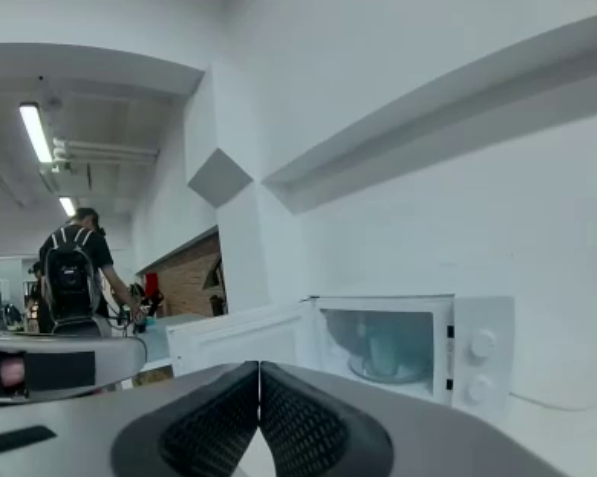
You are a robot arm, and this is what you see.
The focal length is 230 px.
Of the two, the pale teal cup seen at x=389, y=349 and the surface at x=173, y=190, which one is farther back? surface at x=173, y=190
Is it the surface at x=190, y=272 or the surface at x=185, y=384 that's farther from the camera? surface at x=190, y=272
What is the true 3D distance from the surface at x=185, y=384 to the pale teal cup seen at x=389, y=349? Measure in m. Leave out the unit. 0.53
need distance the surface at x=146, y=74 to the surface at x=68, y=188
Measure in m. Leave out the unit. 3.75
What's the depth of the surface at x=89, y=220 in this frame? Measure in m. Leave out the unit. 1.12
The surface at x=89, y=220 and the surface at x=173, y=190: distance? Measure in m. Leave out the unit. 0.92
